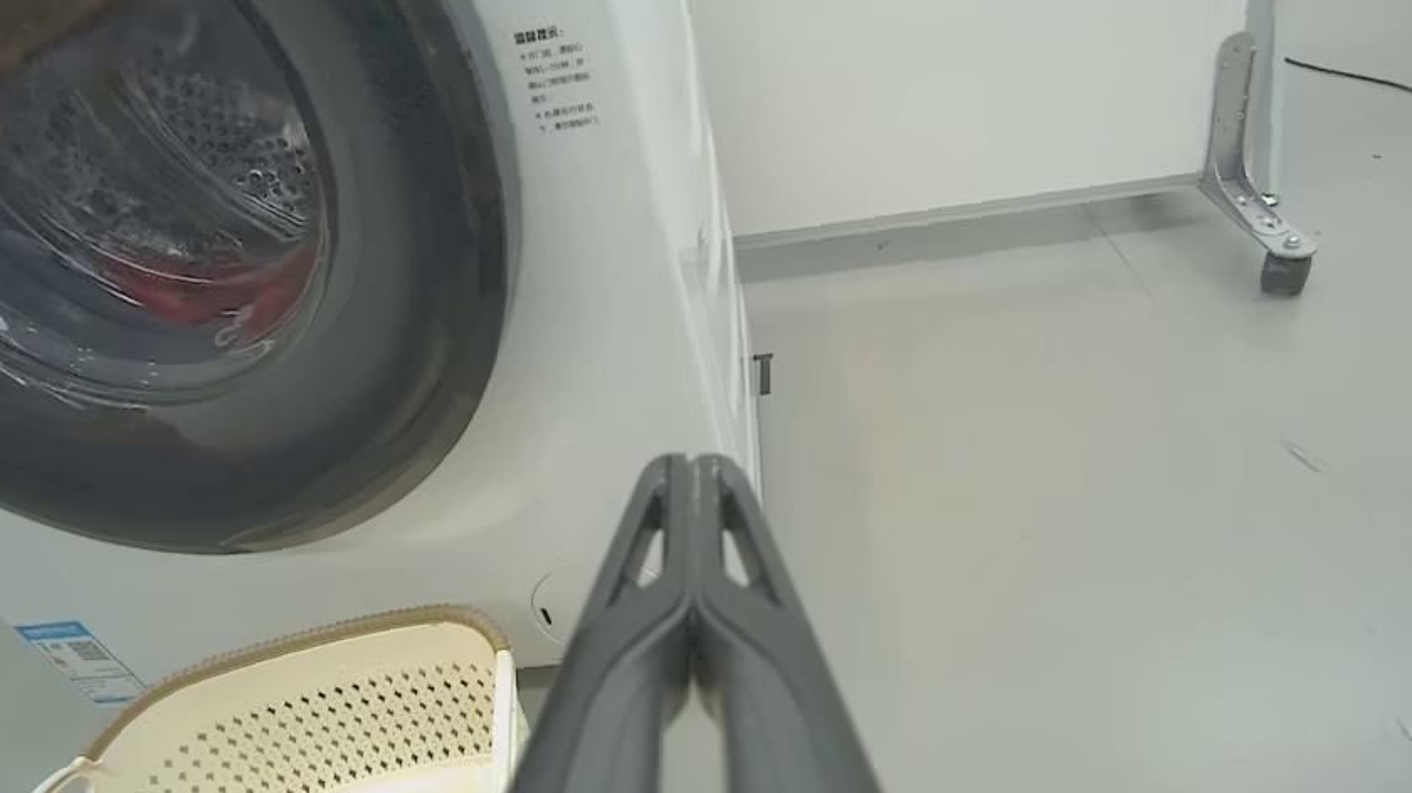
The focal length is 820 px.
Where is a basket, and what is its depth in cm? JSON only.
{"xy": [296, 777], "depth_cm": 58.5}
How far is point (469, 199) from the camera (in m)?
0.36
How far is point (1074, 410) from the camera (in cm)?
76.0
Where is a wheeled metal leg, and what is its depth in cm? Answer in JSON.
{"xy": [1231, 189], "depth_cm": 89.1}
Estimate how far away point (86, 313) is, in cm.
49.4
